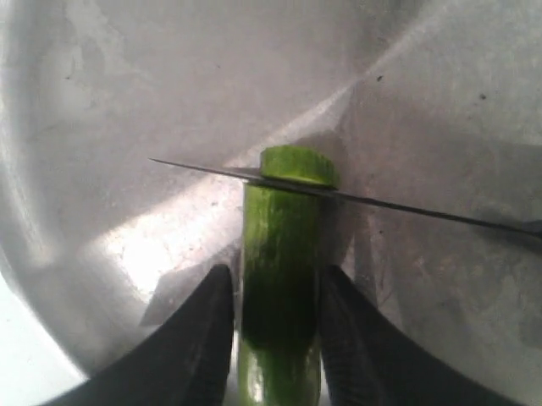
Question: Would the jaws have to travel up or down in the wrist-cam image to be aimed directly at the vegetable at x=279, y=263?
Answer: Needs to go up.

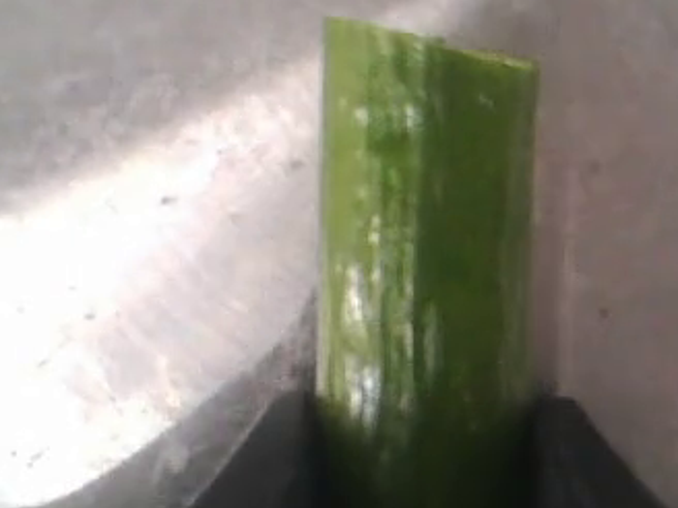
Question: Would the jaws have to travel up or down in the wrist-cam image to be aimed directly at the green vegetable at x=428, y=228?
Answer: Needs to go up.

